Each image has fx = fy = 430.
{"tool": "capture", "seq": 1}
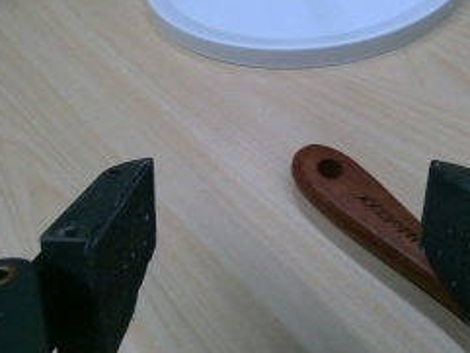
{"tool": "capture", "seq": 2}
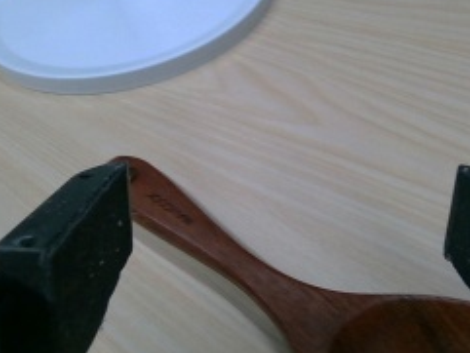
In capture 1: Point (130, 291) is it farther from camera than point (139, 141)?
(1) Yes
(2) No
2

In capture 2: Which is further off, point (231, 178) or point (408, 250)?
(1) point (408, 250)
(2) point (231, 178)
2

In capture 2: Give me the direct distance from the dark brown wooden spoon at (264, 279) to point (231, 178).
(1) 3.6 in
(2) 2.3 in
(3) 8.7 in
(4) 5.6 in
2

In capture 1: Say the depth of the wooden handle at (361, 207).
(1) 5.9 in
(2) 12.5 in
1

